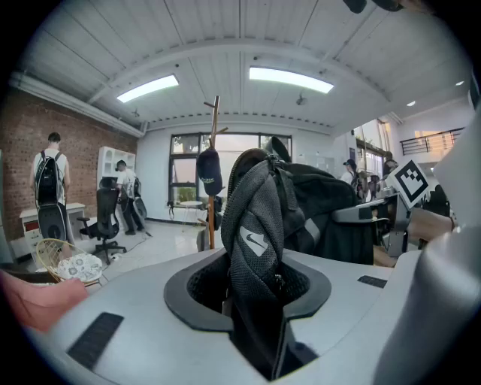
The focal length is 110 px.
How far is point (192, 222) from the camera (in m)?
2.760
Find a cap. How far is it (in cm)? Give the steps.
Position in the image: (207, 161)
Edges: (206, 150), (212, 195)
Size in pixels = √((212 − 206)² + (195 − 150)²) = 45 px
Real size ≈ 27.3 cm
Depth = focal length × real size / size in pixels = 110 × 27.3 / 45 = 66.7 cm
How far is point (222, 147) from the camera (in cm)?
299.6
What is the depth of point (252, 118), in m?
2.560
